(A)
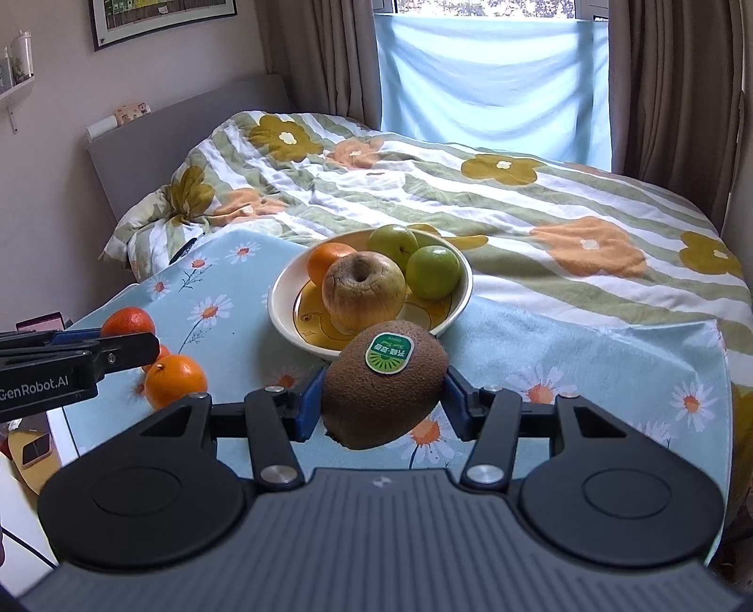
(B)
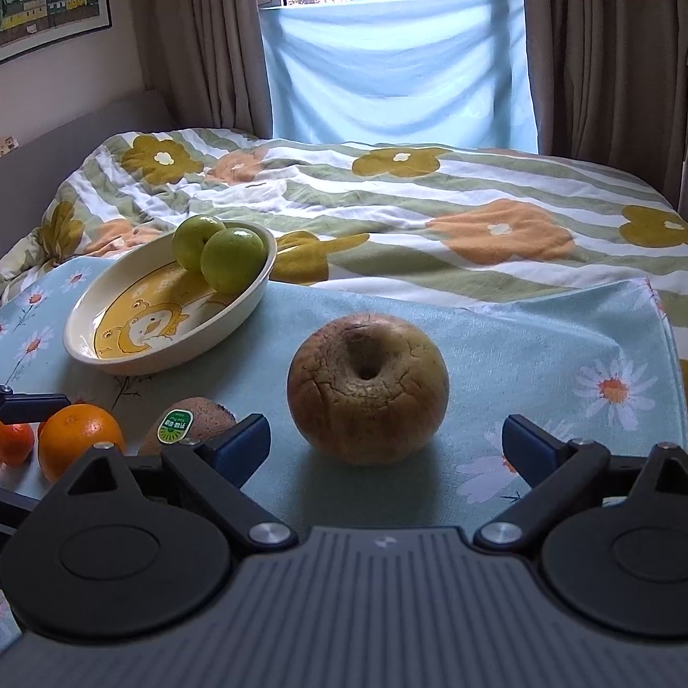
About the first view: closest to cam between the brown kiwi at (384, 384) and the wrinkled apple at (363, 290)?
The brown kiwi
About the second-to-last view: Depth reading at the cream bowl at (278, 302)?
33.7 cm
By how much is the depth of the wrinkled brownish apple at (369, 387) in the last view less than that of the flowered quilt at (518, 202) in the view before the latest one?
71.2 cm
